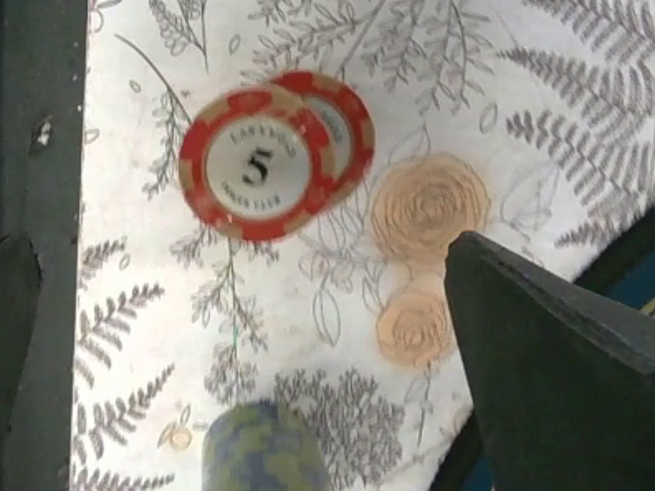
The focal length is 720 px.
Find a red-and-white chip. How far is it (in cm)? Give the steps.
Pixel: (258, 147)
Edge pixels: (202, 220), (312, 110)
Size in the image = √((312 − 202)² + (220 − 110)²) = 156 px
Physical size ≈ 4.0 cm
Distance from the camera = focal length × physical size / size in the image = 720 × 4.0 / 156 = 18.5 cm
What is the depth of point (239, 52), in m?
0.224
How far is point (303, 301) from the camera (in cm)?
24.2
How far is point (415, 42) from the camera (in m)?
0.224
